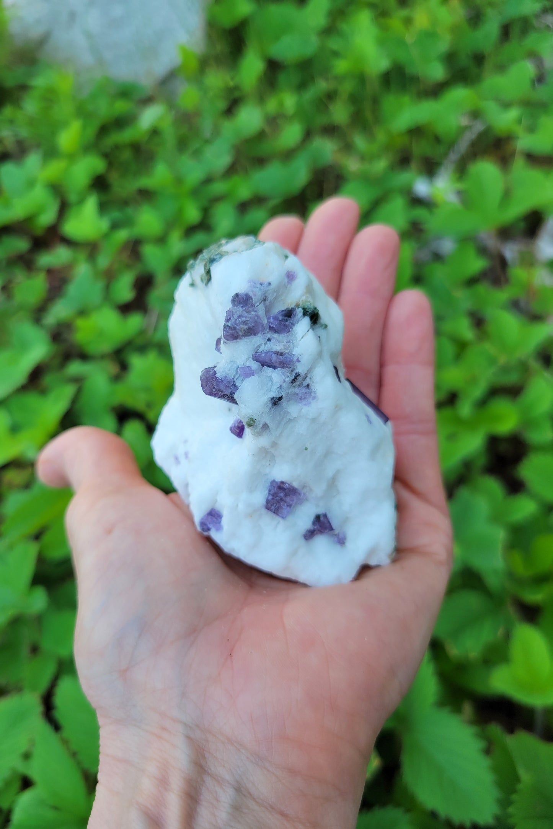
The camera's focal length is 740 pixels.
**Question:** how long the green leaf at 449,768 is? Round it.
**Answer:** 2 inches

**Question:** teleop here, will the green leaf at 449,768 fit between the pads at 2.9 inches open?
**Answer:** yep

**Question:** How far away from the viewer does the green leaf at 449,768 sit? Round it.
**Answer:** 13 inches

